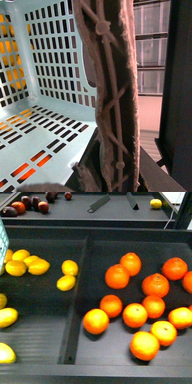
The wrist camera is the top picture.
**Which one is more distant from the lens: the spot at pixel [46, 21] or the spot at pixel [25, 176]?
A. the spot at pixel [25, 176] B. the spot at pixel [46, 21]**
B

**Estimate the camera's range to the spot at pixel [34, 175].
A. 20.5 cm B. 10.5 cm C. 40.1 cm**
A

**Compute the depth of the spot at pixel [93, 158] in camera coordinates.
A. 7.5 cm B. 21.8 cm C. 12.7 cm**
A

